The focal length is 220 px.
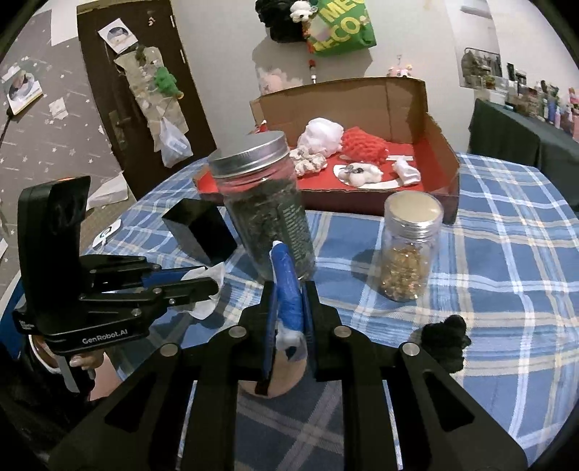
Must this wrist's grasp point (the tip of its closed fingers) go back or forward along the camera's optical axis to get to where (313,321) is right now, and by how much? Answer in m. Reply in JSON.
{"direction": "back", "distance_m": 0.043}

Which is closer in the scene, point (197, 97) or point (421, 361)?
point (421, 361)

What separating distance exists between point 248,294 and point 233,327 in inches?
4.80

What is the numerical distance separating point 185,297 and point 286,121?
0.439 meters

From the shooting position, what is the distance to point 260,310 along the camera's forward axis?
0.093 meters

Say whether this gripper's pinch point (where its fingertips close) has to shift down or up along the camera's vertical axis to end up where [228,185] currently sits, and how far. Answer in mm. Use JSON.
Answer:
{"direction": "up", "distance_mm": 66}

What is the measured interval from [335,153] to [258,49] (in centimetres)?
118.8

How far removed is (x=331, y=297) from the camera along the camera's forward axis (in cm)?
17.7

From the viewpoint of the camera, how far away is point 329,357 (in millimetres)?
70

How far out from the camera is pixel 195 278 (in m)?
0.163

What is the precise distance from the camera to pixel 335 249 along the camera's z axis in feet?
0.722

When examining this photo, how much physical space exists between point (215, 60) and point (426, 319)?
1.748m

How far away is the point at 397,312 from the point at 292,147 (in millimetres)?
440

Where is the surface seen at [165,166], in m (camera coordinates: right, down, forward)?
(-0.821, -0.433, 1.292)

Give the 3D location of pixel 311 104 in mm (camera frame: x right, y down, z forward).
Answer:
(51, -267, 416)

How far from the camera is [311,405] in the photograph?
113mm

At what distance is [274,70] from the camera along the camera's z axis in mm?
1097

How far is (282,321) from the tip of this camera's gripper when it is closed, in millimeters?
26

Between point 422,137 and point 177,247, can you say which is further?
point 422,137

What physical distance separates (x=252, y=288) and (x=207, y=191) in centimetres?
20.7

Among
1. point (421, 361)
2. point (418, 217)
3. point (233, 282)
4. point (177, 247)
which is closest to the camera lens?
point (421, 361)

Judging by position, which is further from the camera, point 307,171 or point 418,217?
point 307,171

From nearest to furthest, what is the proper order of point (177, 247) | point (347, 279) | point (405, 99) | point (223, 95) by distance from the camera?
1. point (347, 279)
2. point (177, 247)
3. point (405, 99)
4. point (223, 95)

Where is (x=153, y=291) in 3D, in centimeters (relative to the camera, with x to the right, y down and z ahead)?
(-9.4, 4.2, 13.2)

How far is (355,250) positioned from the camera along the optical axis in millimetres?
212

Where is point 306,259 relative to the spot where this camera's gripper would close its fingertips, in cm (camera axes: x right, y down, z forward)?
(1.5, -1.3, 5.7)

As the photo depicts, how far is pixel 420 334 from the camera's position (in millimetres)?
128
